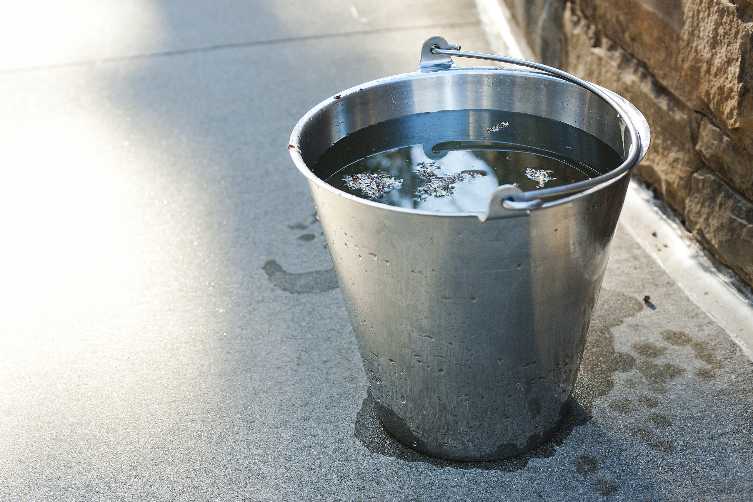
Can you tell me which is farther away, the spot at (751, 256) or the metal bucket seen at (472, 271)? The spot at (751, 256)
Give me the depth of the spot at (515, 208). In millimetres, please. 714 millimetres
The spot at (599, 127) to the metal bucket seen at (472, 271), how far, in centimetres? 20.2 centimetres
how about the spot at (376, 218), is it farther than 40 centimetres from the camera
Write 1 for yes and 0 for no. 1
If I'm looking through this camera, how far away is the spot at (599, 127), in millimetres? 867 millimetres
